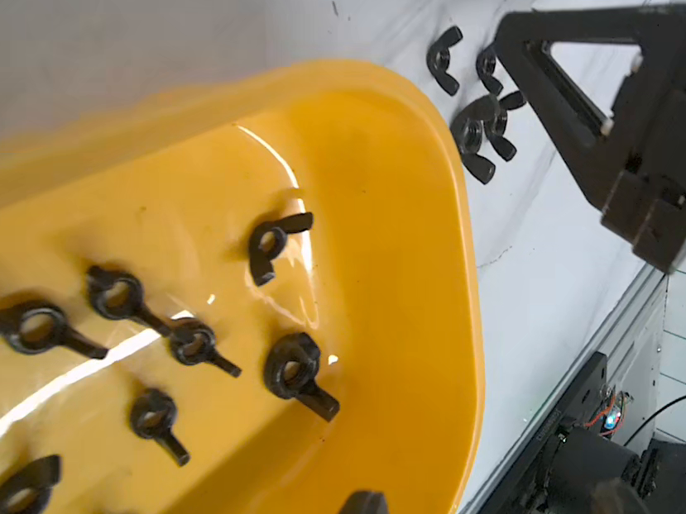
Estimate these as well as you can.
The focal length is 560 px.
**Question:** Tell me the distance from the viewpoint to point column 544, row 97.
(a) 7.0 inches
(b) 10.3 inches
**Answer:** a

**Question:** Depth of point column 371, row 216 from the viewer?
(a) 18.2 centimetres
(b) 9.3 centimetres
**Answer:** a

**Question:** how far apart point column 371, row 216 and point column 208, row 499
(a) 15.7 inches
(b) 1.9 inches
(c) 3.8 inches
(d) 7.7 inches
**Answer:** c

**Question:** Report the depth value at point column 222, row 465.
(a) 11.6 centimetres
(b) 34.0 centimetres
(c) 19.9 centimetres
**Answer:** c

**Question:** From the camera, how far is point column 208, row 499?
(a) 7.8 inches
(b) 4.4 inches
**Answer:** a

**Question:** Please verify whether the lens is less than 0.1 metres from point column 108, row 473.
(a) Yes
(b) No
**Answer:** b

